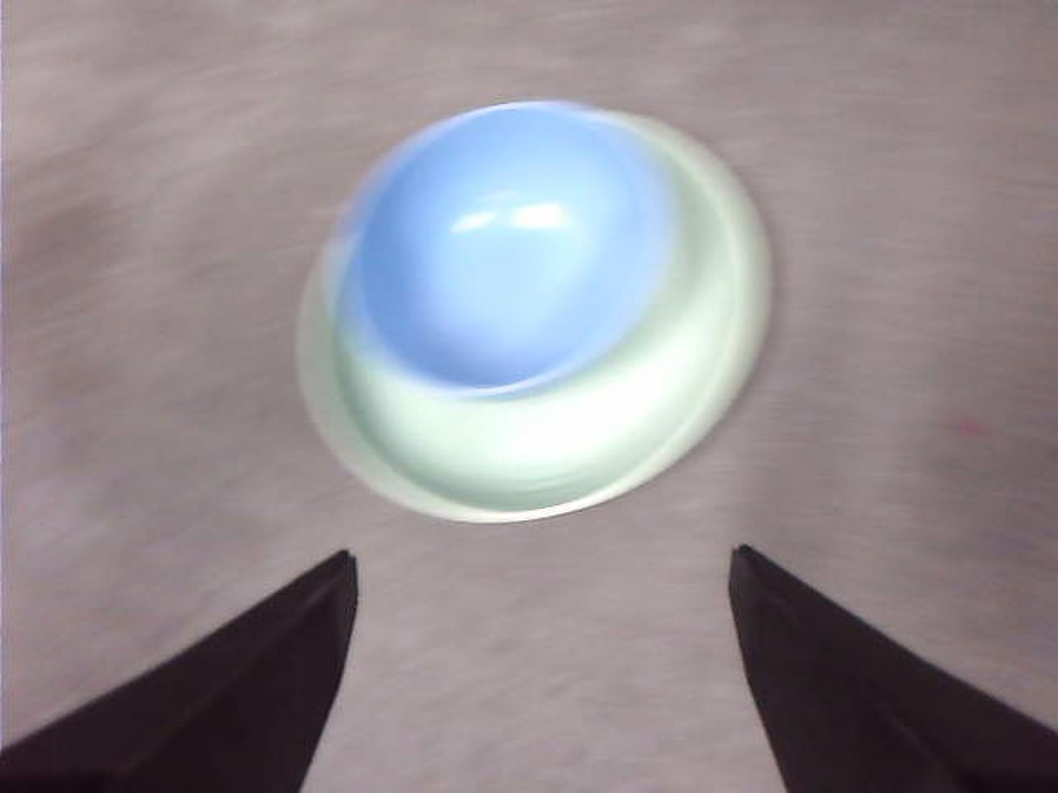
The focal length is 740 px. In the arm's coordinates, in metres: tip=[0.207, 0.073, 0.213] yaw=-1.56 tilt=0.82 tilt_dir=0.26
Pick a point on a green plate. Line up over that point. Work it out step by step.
Green plate: pixel (548, 438)
Where the gripper would land: (663, 664)
Error right in the picture ≈ -0.044 m
Error up in the picture ≈ 0.092 m
Picture right, in the arm's axes = (cos(yaw), sin(yaw)) = (cos(-1.56), sin(-1.56)) = (0.011, -1.000)
Picture up, in the arm's axes = (-sin(yaw), cos(yaw)) = (1.000, 0.011)
Move = error right · picture right + error up · picture up = -0.044 · (0.011, -1.000) + 0.092 · (1.000, 0.011) = (0.092, 0.045) m
New position = tip + move = (0.207, 0.073) + (0.092, 0.045) = (0.299, 0.118) m
Distance to move = √(0.092² + 0.045²) = 0.102 m
Lined up already (within 0.02 m)? 0.102 ≥ 0.02, so no
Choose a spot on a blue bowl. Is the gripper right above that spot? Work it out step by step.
Blue bowl: pixel (503, 245)
Where the gripper would land: (663, 664)
Error right in the picture ≈ -0.067 m
Error up in the picture ≈ 0.196 m
Picture right, in the arm's axes = (cos(yaw), sin(yaw)) = (cos(-1.56), sin(-1.56)) = (0.011, -1.000)
Picture up, in the arm's axes = (-sin(yaw), cos(yaw)) = (1.000, 0.011)
Move = error right · picture right + error up · picture up = -0.067 · (0.011, -1.000) + 0.196 · (1.000, 0.011) = (0.195, 0.069) m
New position = tip + move = (0.207, 0.073) + (0.195, 0.069) = (0.402, 0.142) m
Distance to move = √(0.195² + 0.069²) = 0.207 m
Lined up (within 0.02 m)? 0.207 ≥ 0.02, so no
